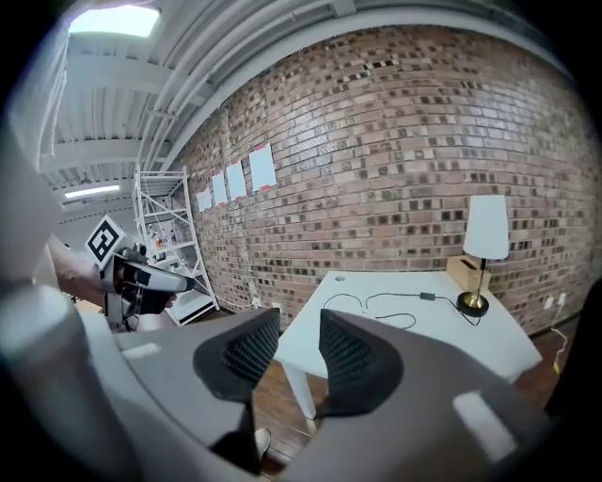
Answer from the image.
Input: How far is point (326, 243) from me, looking through this camera? A rough figure will do.
Output: 33 inches.
Input: How far is point (419, 171) from where the picture was taken? A rough figure will do.
Output: It's about 21 inches away.
Input: Guess how far point (181, 190) is from the lens. A rough figure will do.
Output: Around 65 inches.
Input: What's the distance from my viewpoint to point (221, 252)? A rough figure will do.
Output: About 55 inches from the camera.
Input: i need the depth for point (407, 302)
A rough figure will do.
Output: Estimated at 17 inches.
Input: Which one is deeper in the image, point (245, 353) or point (216, 207)?
Output: It's point (216, 207).
Input: Q: distance between point (245, 353) and point (419, 171)? A rough figure will do.
Output: Best guess: 34 inches.
